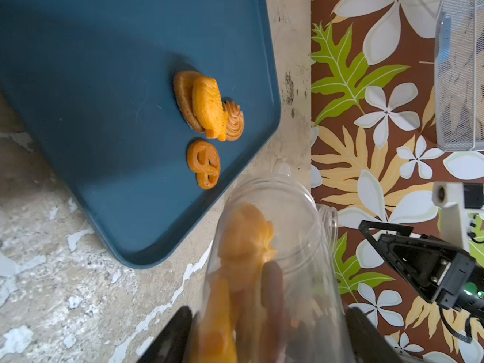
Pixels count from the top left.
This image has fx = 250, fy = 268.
**If this photo were flipped vertically, would the pretzel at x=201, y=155 appear on the left or right side of the gripper? Return JSON.**
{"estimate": "left"}

**After flipping this image so top swaps with bottom, is the blue tray at x=82, y=37 on the left or right? Return JSON.**
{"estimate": "left"}

